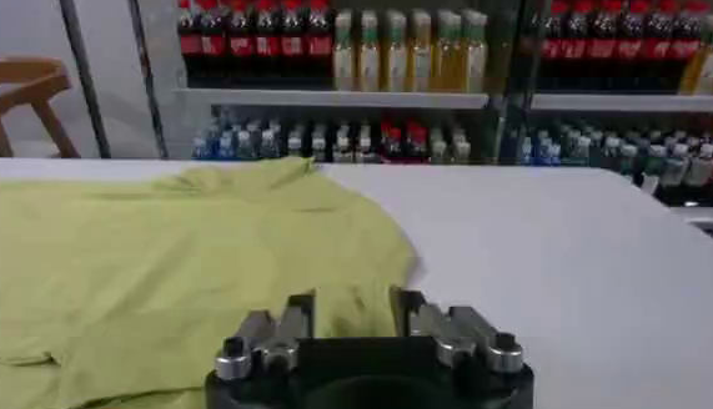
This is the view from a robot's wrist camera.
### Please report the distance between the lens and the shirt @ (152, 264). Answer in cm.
30.7 centimeters

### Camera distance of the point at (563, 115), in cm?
137.7 centimeters

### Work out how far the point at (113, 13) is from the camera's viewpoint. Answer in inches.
64.6 inches

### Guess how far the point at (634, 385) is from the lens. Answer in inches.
8.6 inches

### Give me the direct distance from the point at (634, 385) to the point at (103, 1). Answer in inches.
80.2 inches

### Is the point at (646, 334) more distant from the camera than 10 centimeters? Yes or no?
yes

